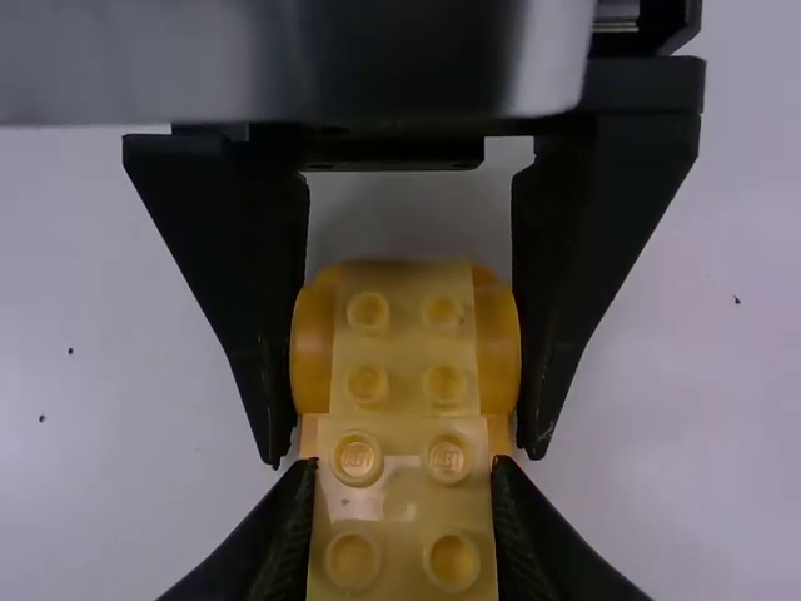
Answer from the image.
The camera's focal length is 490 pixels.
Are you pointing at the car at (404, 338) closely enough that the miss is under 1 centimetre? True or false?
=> false
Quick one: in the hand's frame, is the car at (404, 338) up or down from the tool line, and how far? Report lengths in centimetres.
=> up: 2.0
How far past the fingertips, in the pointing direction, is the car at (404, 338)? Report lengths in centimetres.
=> 2.2
